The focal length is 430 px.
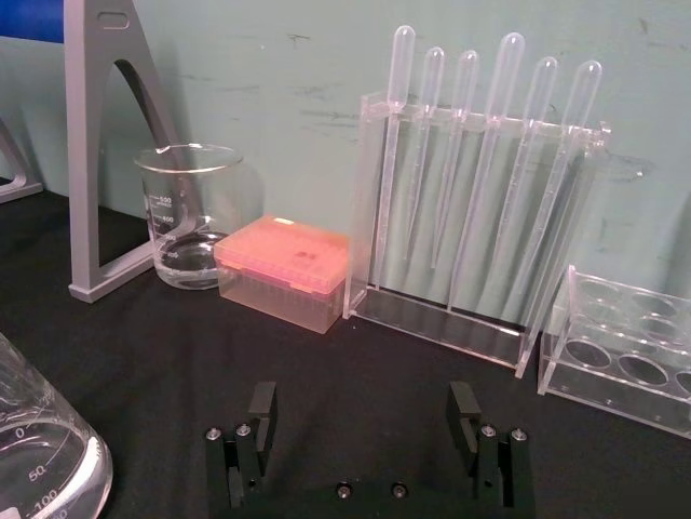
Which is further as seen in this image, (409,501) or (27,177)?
(27,177)

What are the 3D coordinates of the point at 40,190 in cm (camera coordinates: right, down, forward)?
(-41.9, -9.6, 58.4)

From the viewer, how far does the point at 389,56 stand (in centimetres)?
33.5

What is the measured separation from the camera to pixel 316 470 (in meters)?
0.25

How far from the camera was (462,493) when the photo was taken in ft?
0.79

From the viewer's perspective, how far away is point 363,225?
0.37 meters

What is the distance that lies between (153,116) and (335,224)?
198 mm

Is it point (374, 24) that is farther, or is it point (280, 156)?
point (280, 156)

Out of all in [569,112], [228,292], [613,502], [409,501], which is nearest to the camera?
[409,501]

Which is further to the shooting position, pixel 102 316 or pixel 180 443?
pixel 102 316

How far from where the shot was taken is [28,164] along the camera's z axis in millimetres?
582

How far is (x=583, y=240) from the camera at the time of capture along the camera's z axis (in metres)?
0.33

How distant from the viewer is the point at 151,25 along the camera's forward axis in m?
0.41

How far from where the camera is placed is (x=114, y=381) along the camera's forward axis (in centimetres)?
29.7

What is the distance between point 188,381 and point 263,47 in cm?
28.7

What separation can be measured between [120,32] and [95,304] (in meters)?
0.23

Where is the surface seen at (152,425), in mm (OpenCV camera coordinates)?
(-120, 105, 267)

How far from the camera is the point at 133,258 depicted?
1.368ft

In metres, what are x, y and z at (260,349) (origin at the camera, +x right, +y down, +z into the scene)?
(-0.065, 0.071, 0.336)

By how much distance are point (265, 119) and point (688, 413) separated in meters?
0.41

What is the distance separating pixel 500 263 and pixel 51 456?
0.33 m

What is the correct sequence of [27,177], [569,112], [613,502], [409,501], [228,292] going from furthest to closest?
1. [27,177]
2. [228,292]
3. [569,112]
4. [613,502]
5. [409,501]

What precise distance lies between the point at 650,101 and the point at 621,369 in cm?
18.6
